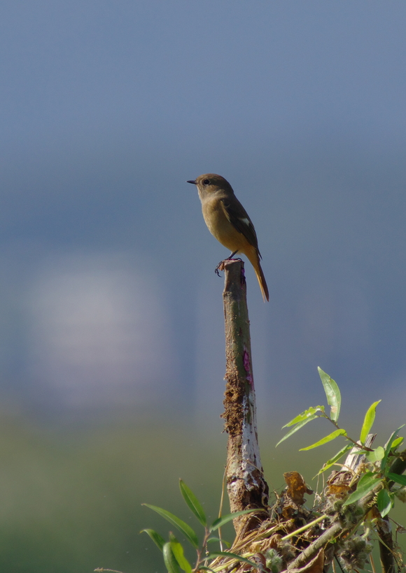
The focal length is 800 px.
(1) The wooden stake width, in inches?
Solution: around 1.3 inches
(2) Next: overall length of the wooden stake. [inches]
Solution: around 11.9 inches
